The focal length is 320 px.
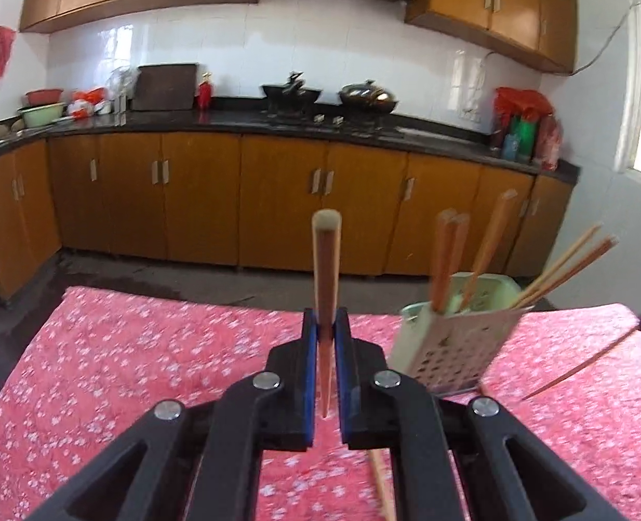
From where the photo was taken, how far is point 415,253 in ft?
5.500

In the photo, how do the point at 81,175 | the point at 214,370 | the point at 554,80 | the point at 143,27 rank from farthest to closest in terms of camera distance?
the point at 554,80
the point at 143,27
the point at 81,175
the point at 214,370

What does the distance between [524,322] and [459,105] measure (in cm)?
183.6

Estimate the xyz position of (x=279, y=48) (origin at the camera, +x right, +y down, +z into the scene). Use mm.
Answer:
(-250, -1260, 1592)

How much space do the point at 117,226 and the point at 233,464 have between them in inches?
70.78

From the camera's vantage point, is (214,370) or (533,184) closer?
(214,370)

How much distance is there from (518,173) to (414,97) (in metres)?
0.817

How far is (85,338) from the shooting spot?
34.2 cm

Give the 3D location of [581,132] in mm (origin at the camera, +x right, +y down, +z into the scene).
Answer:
(1655, -780, 1392)

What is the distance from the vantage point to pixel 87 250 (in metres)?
1.548

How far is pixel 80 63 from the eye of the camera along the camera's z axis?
1.446 meters

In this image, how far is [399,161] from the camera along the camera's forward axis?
1.415m

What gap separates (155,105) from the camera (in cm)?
160.5

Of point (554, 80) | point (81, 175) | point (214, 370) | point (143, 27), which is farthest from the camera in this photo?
point (554, 80)

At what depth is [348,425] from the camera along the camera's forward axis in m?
0.069

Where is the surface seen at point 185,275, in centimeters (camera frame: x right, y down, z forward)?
(-72.2, 8.4, 160.3)

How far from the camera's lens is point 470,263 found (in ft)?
5.696

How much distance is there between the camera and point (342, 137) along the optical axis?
1.345 m

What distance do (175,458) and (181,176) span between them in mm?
1523

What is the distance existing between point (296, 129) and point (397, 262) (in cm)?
86.7

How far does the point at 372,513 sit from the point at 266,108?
194.9 cm

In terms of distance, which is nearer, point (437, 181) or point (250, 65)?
point (437, 181)

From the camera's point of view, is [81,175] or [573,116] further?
[573,116]
